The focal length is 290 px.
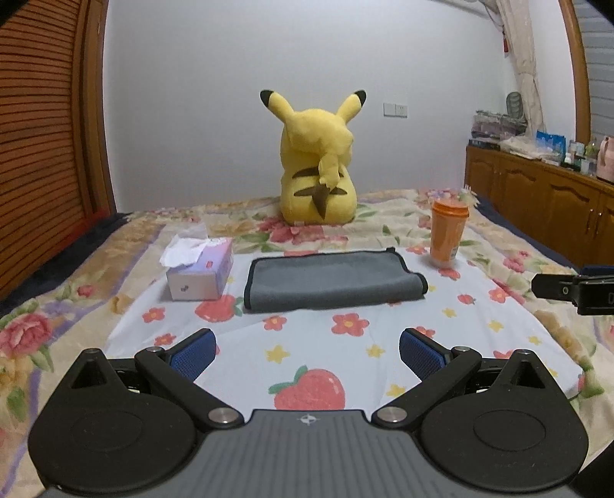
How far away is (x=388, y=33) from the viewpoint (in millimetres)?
1361

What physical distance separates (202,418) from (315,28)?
1.98m

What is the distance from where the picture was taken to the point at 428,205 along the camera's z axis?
3.356 feet

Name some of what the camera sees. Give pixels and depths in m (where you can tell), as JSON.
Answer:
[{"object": "orange lidded cup", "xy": [447, 234], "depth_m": 0.517}, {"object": "grey towel", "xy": [330, 282], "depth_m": 0.479}, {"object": "wooden slatted wall", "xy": [42, 134]}, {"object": "yellow plush toy", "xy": [319, 169], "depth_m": 0.751}, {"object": "tissue box", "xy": [200, 268], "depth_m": 0.437}, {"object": "white fruit-and-flower print cloth", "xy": [345, 353], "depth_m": 0.348}]

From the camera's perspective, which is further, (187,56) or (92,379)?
(187,56)

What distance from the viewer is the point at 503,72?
4.751ft

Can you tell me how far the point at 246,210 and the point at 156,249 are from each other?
0.40 meters

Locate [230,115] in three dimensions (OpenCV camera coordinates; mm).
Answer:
(-490, -920, 1532)

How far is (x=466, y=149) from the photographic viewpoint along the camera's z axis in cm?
175.5

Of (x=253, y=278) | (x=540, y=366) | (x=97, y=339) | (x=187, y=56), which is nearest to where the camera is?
(x=540, y=366)

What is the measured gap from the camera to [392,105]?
159.8 centimetres

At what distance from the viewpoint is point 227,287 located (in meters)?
0.50

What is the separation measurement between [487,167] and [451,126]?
0.39 metres

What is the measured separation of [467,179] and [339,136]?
5.149 feet

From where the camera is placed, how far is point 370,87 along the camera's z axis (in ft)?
5.04

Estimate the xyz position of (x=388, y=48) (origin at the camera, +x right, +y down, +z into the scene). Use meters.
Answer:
(0.506, -1.412, 1.413)

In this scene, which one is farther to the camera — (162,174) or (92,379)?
(162,174)

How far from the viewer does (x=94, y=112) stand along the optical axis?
123.3cm
